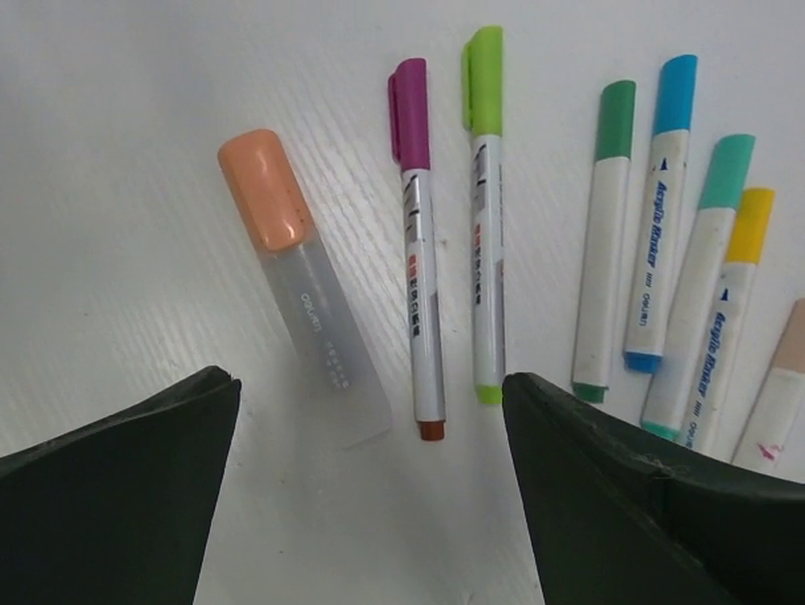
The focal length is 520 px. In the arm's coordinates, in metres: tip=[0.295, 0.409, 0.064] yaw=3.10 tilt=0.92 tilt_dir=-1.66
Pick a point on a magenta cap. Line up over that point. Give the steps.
Magenta cap: at (408, 83)
Where the gripper would land: (362, 371)
Offset right in the picture ≈ 0.016 m
Offset up in the picture ≈ 0.106 m
Picture right, in the arm's axes = (cos(yaw), sin(yaw)) = (cos(3.10), sin(3.10)) = (-0.999, 0.042)
Picture up, in the arm's axes = (-sin(yaw), cos(yaw)) = (-0.042, -0.999)
Move = offset right × picture right + offset up × picture up = 0.016 × (-0.999, 0.042) + 0.106 × (-0.042, -0.999) = (-0.020, -0.105) m
Goal = tip + move = (0.295, 0.409) + (-0.020, -0.105) = (0.275, 0.304) m
Length of the move = √((-0.020)² + (-0.105)²) = 0.107 m
Lined up already (within 0.02 m)? 0.107 ≥ 0.02, so no
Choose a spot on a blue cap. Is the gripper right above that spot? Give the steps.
Blue cap: at (676, 87)
Where the gripper would land: (362, 371)
Offset right in the picture ≈ 0.120 m
Offset up in the picture ≈ 0.109 m
Picture right, in the arm's axes = (cos(yaw), sin(yaw)) = (cos(3.10), sin(3.10)) = (-0.999, 0.042)
Picture up, in the arm's axes = (-sin(yaw), cos(yaw)) = (-0.042, -0.999)
Move = offset right × picture right + offset up × picture up = 0.120 × (-0.999, 0.042) + 0.109 × (-0.042, -0.999) = (-0.124, -0.104) m
Goal = tip + move = (0.295, 0.409) + (-0.124, -0.104) = (0.171, 0.305) m
Length of the move = √((-0.124)² + (-0.104)²) = 0.162 m
Lined up (within 0.02 m)? 0.162 ≥ 0.02, so no
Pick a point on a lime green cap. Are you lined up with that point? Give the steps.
Lime green cap: at (484, 49)
Where the gripper would land: (362, 371)
Offset right in the picture ≈ 0.044 m
Offset up in the picture ≈ 0.119 m
Picture right, in the arm's axes = (cos(yaw), sin(yaw)) = (cos(3.10), sin(3.10)) = (-0.999, 0.042)
Picture up, in the arm's axes = (-sin(yaw), cos(yaw)) = (-0.042, -0.999)
Move = offset right × picture right + offset up × picture up = 0.044 × (-0.999, 0.042) + 0.119 × (-0.042, -0.999) = (-0.049, -0.117) m
Goal = tip + move = (0.295, 0.409) + (-0.049, -0.117) = (0.246, 0.292) m
Length of the move = √((-0.049)² + (-0.117)²) = 0.127 m
Lined up (within 0.02 m)? 0.127 ≥ 0.02, so no
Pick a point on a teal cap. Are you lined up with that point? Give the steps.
Teal cap: at (732, 152)
Where the gripper would land: (362, 371)
Offset right in the picture ≈ 0.142 m
Offset up in the picture ≈ 0.084 m
Picture right, in the arm's axes = (cos(yaw), sin(yaw)) = (cos(3.10), sin(3.10)) = (-0.999, 0.042)
Picture up, in the arm's axes = (-sin(yaw), cos(yaw)) = (-0.042, -0.999)
Move = offset right × picture right + offset up × picture up = 0.142 × (-0.999, 0.042) + 0.084 × (-0.042, -0.999) = (-0.145, -0.078) m
Goal = tip + move = (0.295, 0.409) + (-0.145, -0.078) = (0.150, 0.331) m
Length of the move = √((-0.145)² + (-0.078)²) = 0.165 m
Lined up (within 0.02 m)? 0.165 ≥ 0.02, so no
